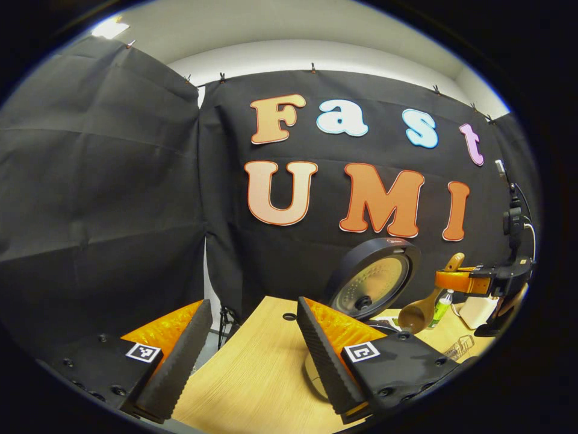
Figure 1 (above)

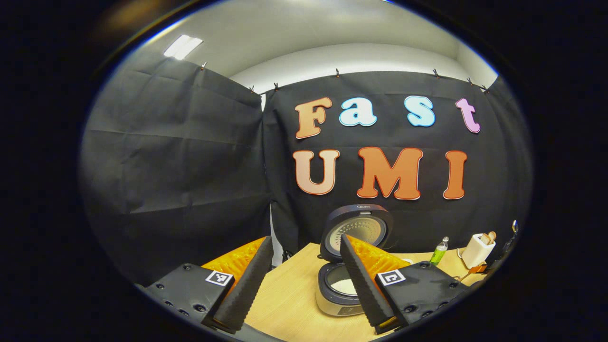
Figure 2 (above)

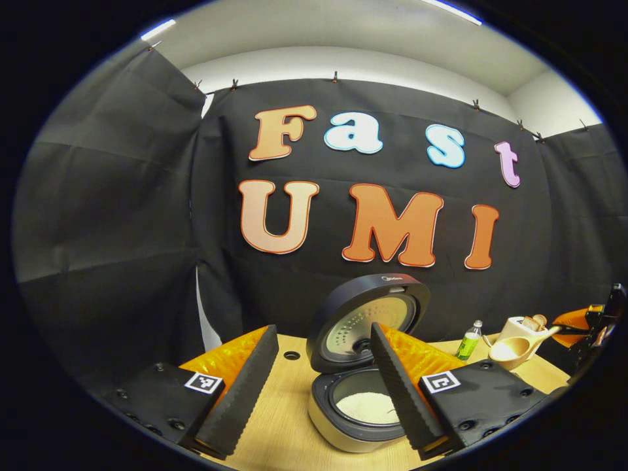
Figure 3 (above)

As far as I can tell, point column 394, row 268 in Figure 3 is twenty-seven inches from the camera.
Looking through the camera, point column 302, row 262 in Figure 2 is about twenty-six inches away.
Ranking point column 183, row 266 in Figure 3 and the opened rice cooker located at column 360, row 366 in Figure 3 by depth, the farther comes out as point column 183, row 266 in Figure 3.
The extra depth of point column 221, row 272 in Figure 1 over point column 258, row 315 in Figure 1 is thirteen inches.
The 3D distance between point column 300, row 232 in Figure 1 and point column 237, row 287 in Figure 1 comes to twenty-two inches.
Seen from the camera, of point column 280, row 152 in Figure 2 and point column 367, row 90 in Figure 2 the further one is point column 280, row 152 in Figure 2.
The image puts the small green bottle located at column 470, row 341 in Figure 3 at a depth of eighteen inches.
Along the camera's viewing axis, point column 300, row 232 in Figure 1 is thirty-two inches out.
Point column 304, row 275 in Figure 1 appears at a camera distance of thirty-three inches.
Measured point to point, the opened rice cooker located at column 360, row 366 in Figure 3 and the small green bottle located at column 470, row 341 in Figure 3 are nineteen inches apart.
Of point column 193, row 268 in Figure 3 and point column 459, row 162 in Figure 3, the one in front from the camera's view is point column 459, row 162 in Figure 3.
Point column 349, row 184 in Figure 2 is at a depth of thirty-three inches.
